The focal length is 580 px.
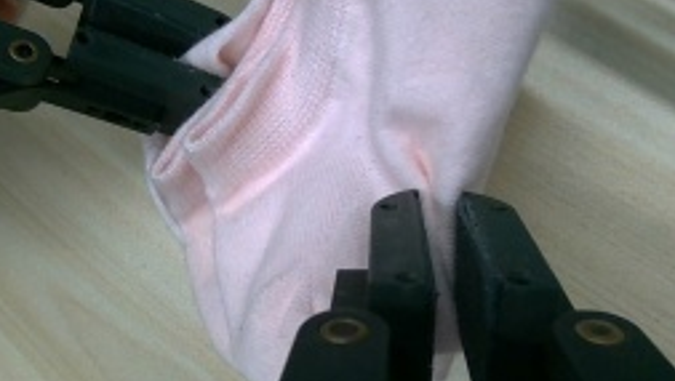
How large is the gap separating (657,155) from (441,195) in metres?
0.063

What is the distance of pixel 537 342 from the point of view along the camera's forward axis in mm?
70

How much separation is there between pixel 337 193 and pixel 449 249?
22mm

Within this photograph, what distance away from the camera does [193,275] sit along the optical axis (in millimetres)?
125

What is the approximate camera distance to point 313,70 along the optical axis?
0.106 m

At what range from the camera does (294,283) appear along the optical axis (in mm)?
104

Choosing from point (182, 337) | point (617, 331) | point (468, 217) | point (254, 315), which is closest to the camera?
point (617, 331)

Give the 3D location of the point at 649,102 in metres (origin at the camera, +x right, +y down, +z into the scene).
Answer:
(0.072, -0.020, 0.128)

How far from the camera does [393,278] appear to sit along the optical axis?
73 mm

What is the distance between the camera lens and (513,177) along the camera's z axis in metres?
0.137

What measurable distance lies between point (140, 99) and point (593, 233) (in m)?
0.103

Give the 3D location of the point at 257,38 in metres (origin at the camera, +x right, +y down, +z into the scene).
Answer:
(-0.015, -0.028, 0.111)

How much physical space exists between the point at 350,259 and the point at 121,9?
7.8cm

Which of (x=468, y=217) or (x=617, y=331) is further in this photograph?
(x=468, y=217)

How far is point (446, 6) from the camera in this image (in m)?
0.096

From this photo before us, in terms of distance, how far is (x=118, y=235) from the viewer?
0.176 meters

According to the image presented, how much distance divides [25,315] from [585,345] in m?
0.175

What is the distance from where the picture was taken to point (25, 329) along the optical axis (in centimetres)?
18.5

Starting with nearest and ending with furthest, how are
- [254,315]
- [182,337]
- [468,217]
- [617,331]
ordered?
1. [617,331]
2. [468,217]
3. [254,315]
4. [182,337]

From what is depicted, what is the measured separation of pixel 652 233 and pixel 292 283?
8.2 cm

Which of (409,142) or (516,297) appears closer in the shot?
(516,297)

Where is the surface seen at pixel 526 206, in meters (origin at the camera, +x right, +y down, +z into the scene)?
(0.045, 0.004, 0.135)

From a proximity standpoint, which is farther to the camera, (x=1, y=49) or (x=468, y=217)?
(x=1, y=49)
